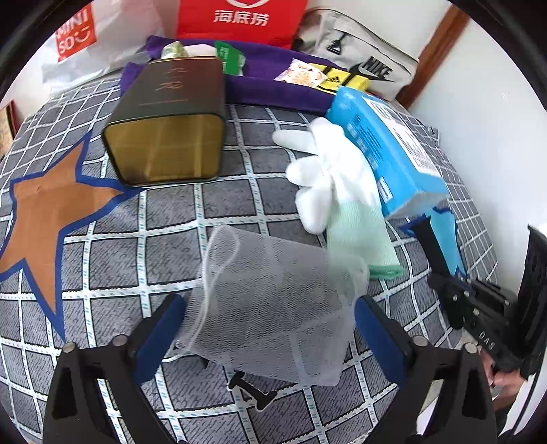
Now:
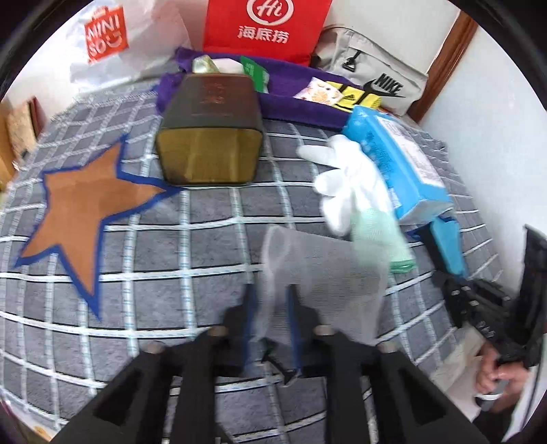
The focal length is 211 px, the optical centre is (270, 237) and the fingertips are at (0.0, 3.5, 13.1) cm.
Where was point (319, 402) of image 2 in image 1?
[302, 424]
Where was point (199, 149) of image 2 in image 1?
[156, 142]
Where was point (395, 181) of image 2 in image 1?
[385, 170]
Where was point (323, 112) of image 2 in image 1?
[304, 94]
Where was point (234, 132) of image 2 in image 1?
[193, 120]
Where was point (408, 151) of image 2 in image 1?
[399, 136]
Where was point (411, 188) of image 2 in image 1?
[405, 178]
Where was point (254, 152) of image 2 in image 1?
[218, 141]
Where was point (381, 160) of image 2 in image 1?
[370, 146]
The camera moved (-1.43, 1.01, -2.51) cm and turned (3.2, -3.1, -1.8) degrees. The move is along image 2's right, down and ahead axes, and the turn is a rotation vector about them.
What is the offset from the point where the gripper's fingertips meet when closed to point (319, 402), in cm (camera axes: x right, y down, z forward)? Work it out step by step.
Same point in image 1: (302, 424)
Lens distortion: too large to triangulate
Depth ≈ 11.1 cm
Right of the camera ≈ 3.5 cm
Down from the camera ≈ 11.6 cm
From the fingertips = (right, down, depth) - fingertips = (3.5, 11.6, 11.1) - (0.0, 3.5, 13.1) = (3.5, 8.1, -2.0) cm
Between the fingers? no
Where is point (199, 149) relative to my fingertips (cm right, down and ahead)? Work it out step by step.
Same point in image 1: (156, 142)
Lens distortion: too large to triangulate
Depth ≈ 13.8 cm
Right of the camera ≈ -5.2 cm
Down from the camera ≈ -6.4 cm
From the fingertips = (right, down, depth) - fingertips = (-5.2, -6.4, 13.8) - (0.0, 3.5, 13.1) = (-5.2, -9.9, 0.7) cm
Between the fingers? no
